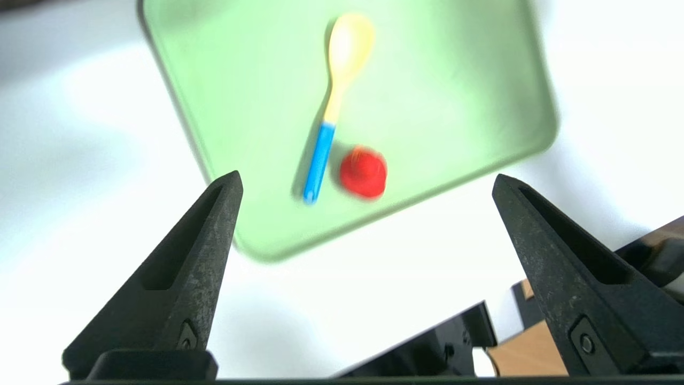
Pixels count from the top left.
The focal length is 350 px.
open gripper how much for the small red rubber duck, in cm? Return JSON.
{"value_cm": 4.5}
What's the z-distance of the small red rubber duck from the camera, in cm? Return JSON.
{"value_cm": 31.6}
